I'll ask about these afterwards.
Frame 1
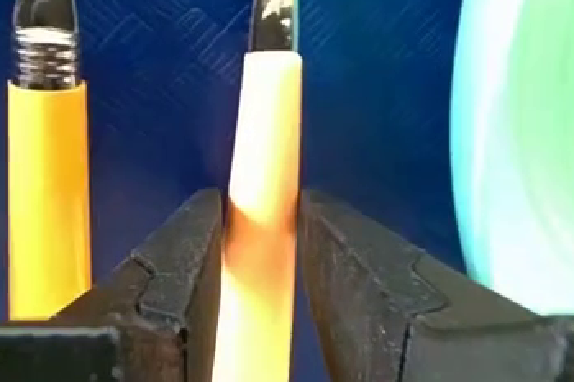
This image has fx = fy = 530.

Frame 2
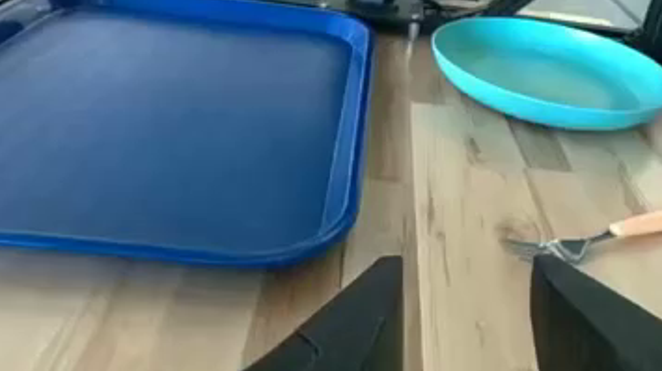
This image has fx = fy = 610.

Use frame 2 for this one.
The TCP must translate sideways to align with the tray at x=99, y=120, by 254 millimeters to the left.
